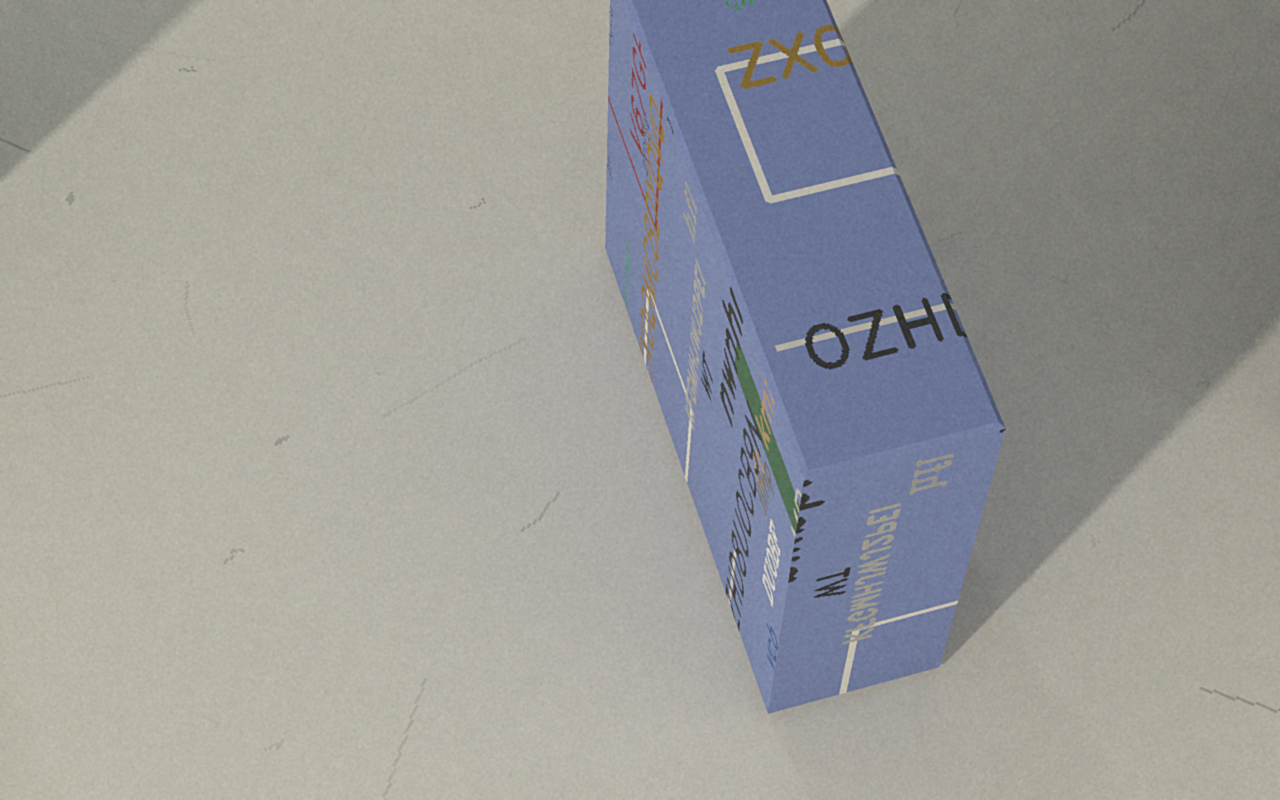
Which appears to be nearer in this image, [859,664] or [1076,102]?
[859,664]

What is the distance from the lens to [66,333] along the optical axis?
429 mm

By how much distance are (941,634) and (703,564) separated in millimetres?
39

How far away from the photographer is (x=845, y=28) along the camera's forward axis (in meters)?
0.462

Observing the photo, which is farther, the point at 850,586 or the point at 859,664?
the point at 859,664

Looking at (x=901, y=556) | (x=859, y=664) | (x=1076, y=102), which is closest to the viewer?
(x=901, y=556)

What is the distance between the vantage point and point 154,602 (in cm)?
40.7

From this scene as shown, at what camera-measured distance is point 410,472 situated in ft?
1.372

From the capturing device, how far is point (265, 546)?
0.412 m

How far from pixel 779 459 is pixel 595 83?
0.125 m

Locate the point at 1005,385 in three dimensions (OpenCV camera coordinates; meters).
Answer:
(0.057, -0.002, 0.428)

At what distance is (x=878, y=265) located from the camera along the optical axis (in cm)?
35.2

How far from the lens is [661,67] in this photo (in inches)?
14.44

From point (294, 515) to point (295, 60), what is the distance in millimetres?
85

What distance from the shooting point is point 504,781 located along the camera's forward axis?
39.4cm

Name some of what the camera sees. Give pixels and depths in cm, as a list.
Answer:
- box [795, 339]: 34.6 cm

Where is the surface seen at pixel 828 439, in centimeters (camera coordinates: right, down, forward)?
(2.3, 0.5, 33.9)

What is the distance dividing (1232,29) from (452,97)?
13.1cm
